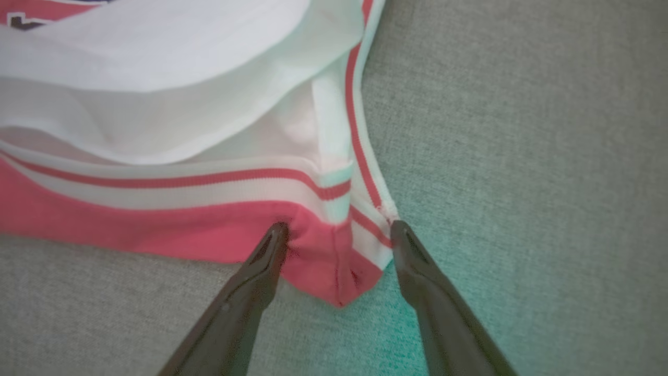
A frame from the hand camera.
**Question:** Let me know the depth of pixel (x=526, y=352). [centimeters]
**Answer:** about 10.9 centimeters

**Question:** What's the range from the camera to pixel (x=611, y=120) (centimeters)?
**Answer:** about 12.0 centimeters

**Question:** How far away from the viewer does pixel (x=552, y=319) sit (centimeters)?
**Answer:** about 11.0 centimeters

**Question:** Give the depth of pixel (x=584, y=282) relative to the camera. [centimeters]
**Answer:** about 11.2 centimeters

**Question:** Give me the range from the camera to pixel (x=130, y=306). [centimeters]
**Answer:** about 10.8 centimeters

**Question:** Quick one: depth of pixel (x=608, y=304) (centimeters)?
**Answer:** about 11.1 centimeters

